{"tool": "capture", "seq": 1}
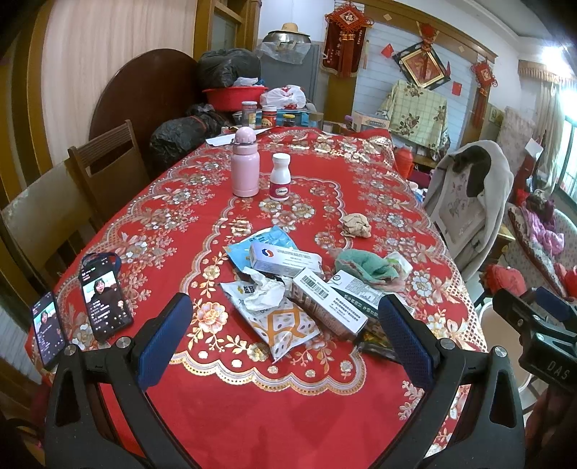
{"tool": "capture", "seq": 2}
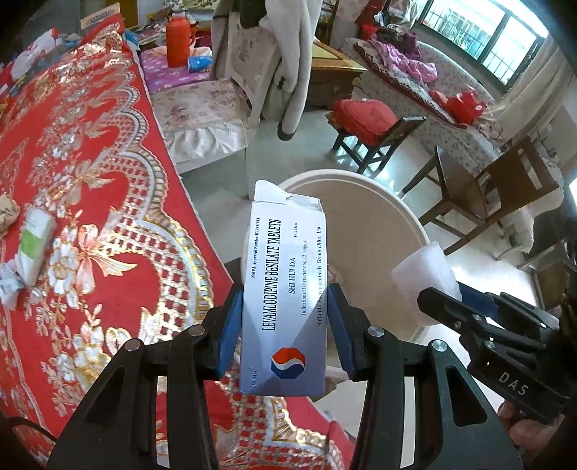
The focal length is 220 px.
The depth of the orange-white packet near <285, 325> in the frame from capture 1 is 24.2 centimeters.
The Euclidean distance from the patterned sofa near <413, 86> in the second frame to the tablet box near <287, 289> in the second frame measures 225.6 centimeters.
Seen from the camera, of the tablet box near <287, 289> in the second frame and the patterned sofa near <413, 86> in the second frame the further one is the patterned sofa.
